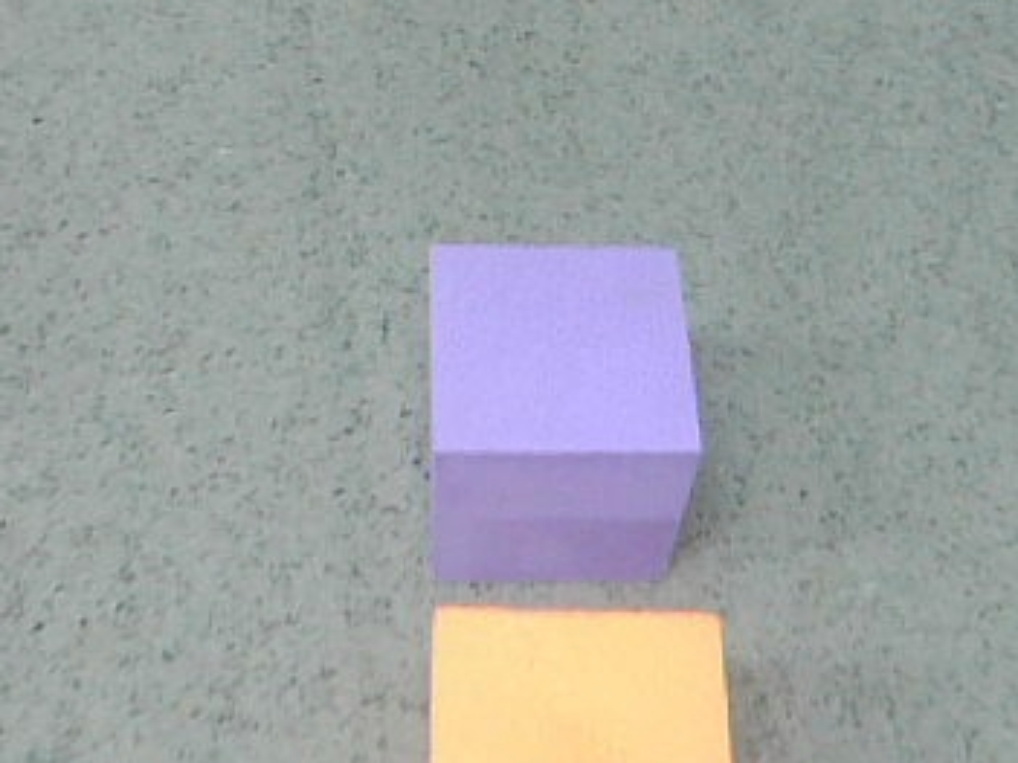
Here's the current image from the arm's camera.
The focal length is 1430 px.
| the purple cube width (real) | 5.9 cm |
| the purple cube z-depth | 32.1 cm |
